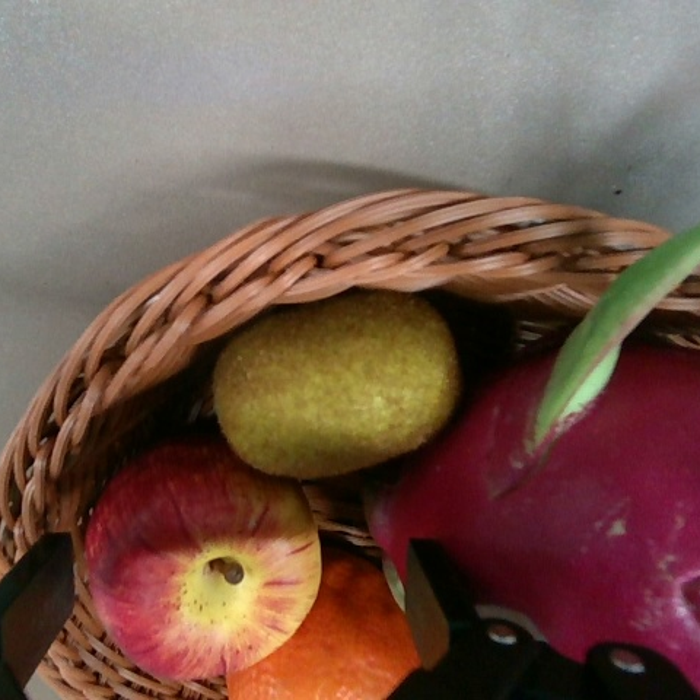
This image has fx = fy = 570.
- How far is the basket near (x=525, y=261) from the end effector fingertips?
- ~11.3 cm
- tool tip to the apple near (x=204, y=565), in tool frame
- Left 0.9 cm; up 0.6 cm; back 0.9 cm
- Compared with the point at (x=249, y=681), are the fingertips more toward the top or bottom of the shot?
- Top
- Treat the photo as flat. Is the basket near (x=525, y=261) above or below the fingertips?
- Above
